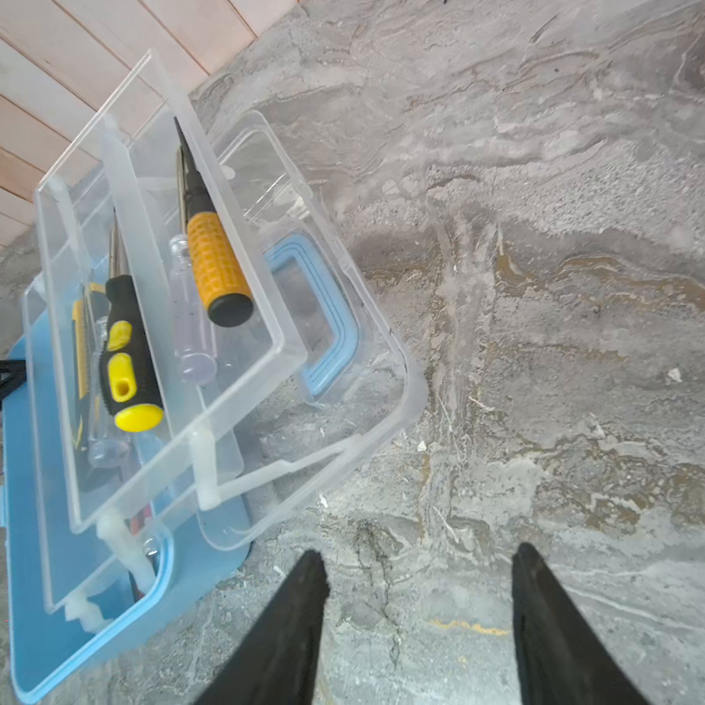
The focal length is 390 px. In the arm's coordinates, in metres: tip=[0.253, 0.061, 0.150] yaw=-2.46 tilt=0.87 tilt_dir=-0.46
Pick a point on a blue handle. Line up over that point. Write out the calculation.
Blue handle: pixel (294, 248)
Spot straight below the gripper: (520, 515)
Offset right in the image ≈ -0.171 m
Offset up in the image ≈ 0.194 m
Image right, in the arm's axes = (cos(yaw), sin(yaw)) = (cos(-2.46), sin(-2.46)) = (-0.777, -0.630)
Image up, in the arm's axes = (-sin(yaw), cos(yaw)) = (0.630, -0.777)
Move = offset right × image right + offset up × image up = -0.171 × (-0.777, -0.630) + 0.194 × (0.630, -0.777) = (0.255, -0.043) m
Goal = tip + move = (0.253, 0.061) + (0.255, -0.043) = (0.508, 0.018) m
Distance to move = √(0.255² + (-0.043)²) = 0.259 m
Already lined up (within 0.02 m)? 0.259 ≥ 0.02, so no
